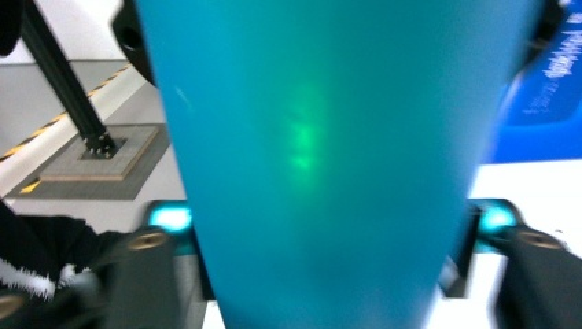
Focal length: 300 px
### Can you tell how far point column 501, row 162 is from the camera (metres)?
Approx. 0.285 m

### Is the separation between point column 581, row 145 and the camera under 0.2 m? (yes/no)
No

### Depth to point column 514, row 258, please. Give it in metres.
Approx. 0.065 m

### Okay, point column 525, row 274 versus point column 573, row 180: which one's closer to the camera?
Point column 525, row 274

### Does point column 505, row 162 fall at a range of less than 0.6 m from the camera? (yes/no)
Yes

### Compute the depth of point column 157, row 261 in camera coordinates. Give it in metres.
Approx. 0.062 m

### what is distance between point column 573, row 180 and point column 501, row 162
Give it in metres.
Approx. 0.076 m

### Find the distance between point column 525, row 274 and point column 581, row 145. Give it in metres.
Approx. 0.309 m

